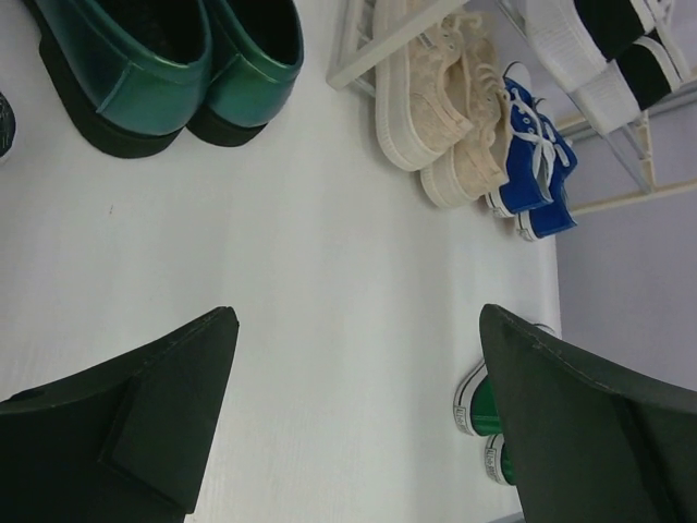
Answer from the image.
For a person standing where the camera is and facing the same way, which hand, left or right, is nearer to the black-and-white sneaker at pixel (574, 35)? right
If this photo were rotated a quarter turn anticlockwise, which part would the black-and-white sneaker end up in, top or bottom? top
